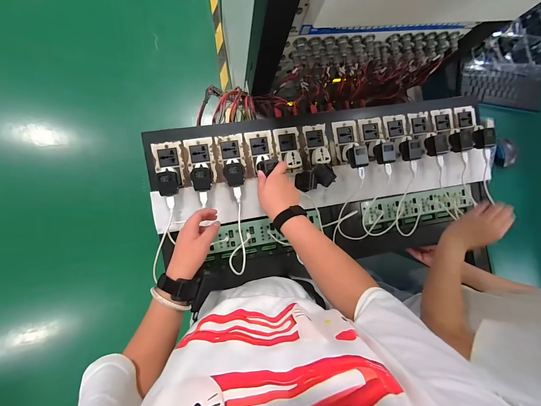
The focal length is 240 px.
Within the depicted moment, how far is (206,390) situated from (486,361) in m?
0.343

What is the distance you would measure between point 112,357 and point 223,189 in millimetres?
356

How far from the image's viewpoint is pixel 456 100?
2.143ft

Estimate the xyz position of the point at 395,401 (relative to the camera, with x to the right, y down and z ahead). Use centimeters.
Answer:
(9.8, 15.6, 18.8)

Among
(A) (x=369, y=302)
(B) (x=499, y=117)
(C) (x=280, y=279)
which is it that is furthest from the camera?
(B) (x=499, y=117)

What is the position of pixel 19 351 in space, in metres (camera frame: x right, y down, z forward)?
(-1.605, 0.949, 1.522)

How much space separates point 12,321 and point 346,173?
217.0 centimetres

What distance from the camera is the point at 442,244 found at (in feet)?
1.624

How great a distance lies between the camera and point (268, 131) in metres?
0.579

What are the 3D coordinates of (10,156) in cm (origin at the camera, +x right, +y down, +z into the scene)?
(-157.0, -28.3, 143.8)

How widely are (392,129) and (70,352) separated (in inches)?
97.96

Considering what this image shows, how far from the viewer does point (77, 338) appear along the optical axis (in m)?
1.770

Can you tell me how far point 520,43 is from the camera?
0.700 meters

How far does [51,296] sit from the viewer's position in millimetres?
1628

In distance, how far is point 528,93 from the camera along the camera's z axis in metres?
0.742

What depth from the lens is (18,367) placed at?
5.072ft

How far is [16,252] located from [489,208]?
2268 mm

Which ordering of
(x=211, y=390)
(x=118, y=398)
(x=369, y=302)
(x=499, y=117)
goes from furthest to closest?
(x=499, y=117) → (x=369, y=302) → (x=118, y=398) → (x=211, y=390)

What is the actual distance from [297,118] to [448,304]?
50.7 centimetres

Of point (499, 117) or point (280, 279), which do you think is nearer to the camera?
point (280, 279)

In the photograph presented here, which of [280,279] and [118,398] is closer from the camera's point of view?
[118,398]

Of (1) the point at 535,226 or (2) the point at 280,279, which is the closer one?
(2) the point at 280,279

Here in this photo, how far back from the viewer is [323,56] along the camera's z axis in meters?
0.565
